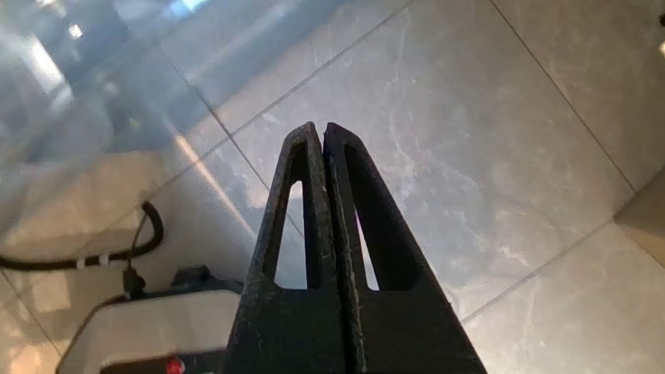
Input: Guess how far the spot at (569,78) is from the lens.
Output: 95.6 cm
Input: Determine whether the spot at (463,292) is located at a distance greater than 50 cm from the camera. Answer yes or no.
Output: Yes
Input: Estimate the real-world distance between the spot at (639,50) and the spot at (378,15).
Output: 48.0 cm
Input: Estimate the true distance between the spot at (198,248) and the spot at (463,292).
Output: 55.9 cm
Input: how far between the spot at (608,97) and the spot at (602,228)
Output: 26.6 cm
